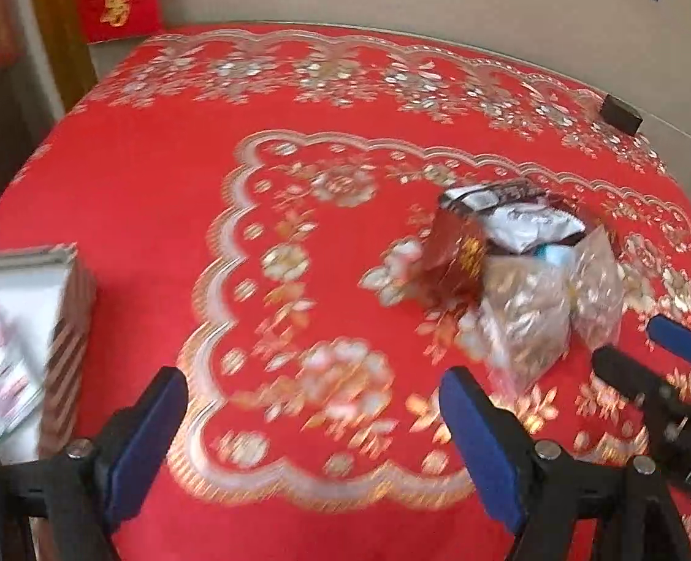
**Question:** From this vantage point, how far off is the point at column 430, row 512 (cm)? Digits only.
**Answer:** 15.8

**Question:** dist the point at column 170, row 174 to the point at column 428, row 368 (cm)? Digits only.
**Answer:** 23.0

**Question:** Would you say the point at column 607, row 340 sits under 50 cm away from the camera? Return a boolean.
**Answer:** true

